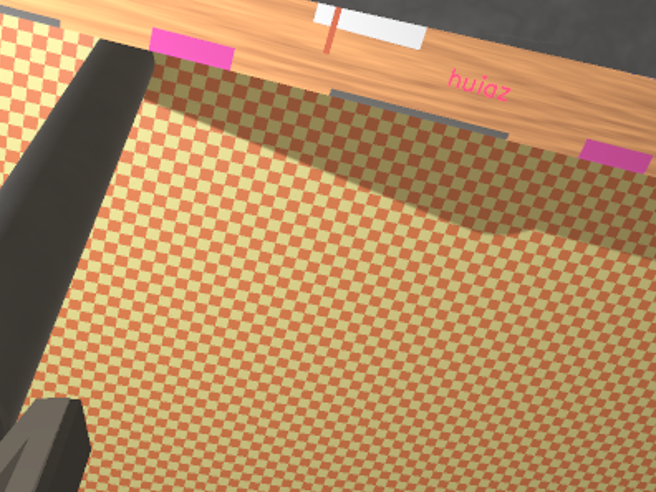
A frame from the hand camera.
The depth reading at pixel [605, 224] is 1.38 metres.
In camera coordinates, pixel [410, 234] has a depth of 1.36 metres.
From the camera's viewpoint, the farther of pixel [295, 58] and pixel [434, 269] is pixel [434, 269].
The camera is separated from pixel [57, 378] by 1.46 metres.
